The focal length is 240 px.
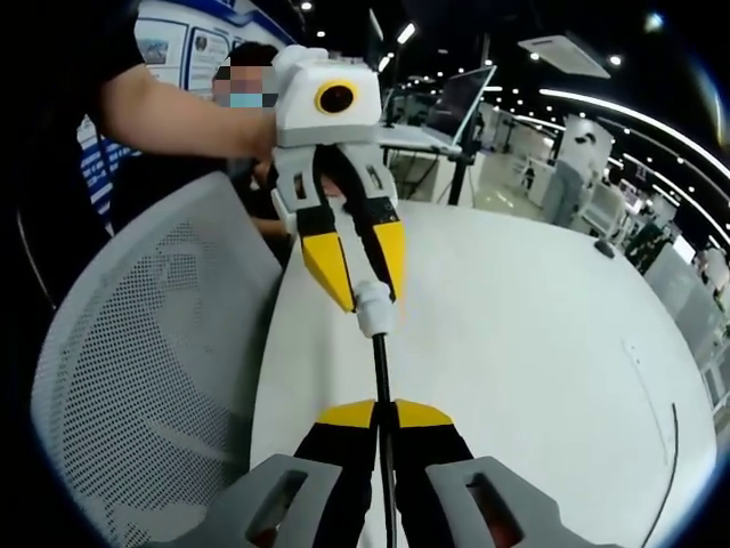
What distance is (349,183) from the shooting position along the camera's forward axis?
173 millimetres

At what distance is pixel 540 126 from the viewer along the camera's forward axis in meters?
3.57

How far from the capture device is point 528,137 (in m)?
3.82

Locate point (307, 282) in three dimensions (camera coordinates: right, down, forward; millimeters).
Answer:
(-88, 0, 311)

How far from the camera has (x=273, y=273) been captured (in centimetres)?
31.2

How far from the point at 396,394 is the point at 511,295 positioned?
244 mm

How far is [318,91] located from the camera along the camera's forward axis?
0.393 ft

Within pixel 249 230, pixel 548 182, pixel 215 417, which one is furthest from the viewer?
pixel 548 182

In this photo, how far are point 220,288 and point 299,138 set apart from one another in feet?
0.53

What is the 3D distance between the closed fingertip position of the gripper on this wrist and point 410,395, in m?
0.10

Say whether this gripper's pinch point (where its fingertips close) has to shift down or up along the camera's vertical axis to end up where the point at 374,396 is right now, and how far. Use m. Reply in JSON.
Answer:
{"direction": "down", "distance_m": 0.042}

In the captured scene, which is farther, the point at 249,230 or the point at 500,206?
the point at 500,206

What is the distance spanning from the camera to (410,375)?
0.731 ft

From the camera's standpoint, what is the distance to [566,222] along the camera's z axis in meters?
2.54

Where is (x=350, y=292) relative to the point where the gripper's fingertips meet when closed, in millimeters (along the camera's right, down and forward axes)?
(-17, -56, 11)

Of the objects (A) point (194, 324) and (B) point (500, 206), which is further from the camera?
(B) point (500, 206)

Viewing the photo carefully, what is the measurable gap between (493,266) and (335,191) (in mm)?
307

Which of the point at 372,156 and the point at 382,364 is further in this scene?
the point at 372,156

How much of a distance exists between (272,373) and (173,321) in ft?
0.35

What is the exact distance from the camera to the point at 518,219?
0.59 metres

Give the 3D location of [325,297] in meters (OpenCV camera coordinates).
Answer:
(-0.059, 0.018, 0.294)

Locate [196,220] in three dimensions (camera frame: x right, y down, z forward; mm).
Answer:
(-180, -63, 192)

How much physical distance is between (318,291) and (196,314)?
6.16 inches

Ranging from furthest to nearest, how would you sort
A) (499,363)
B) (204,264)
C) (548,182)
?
(548,182), (499,363), (204,264)

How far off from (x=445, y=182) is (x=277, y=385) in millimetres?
2089

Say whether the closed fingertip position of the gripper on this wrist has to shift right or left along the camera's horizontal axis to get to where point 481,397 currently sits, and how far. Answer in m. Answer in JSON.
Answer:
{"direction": "right", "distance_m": 0.104}

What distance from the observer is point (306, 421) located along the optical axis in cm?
17.7
